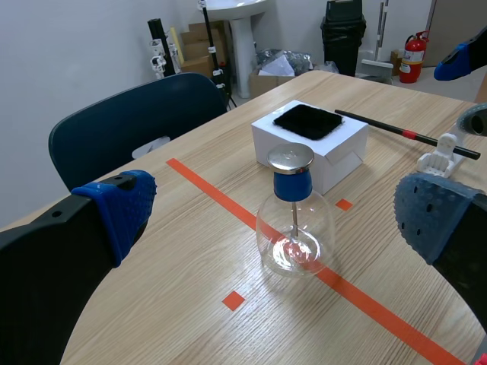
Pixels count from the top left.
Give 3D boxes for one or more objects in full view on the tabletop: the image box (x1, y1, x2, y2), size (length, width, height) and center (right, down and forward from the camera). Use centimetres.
- clear glass bottle: [256, 143, 335, 278], [8.1, 6.0, 15.6], [5.5, 4.4, 32.9] cm

